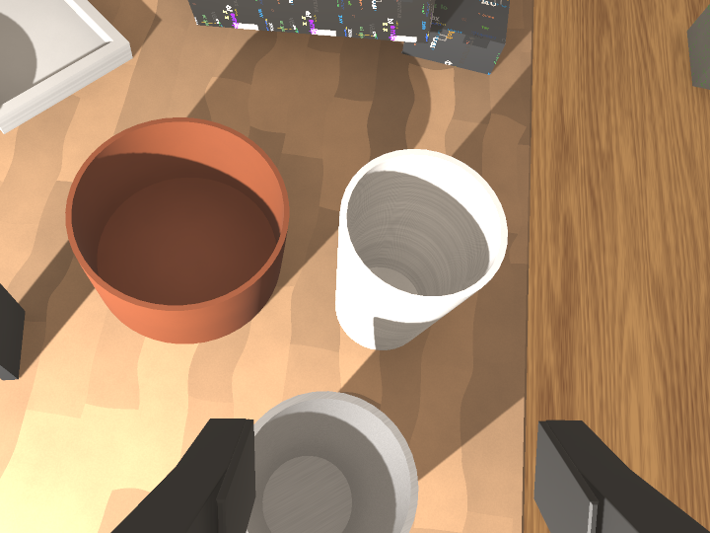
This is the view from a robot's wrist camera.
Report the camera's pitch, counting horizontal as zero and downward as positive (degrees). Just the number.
65
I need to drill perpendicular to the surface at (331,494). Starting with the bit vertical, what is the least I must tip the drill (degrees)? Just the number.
0
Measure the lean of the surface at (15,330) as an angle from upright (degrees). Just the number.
0
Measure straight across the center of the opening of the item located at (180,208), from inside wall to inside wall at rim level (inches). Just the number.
4.0
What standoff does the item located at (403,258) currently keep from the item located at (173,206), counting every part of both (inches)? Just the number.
1.1
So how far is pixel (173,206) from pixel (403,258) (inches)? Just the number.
5.3
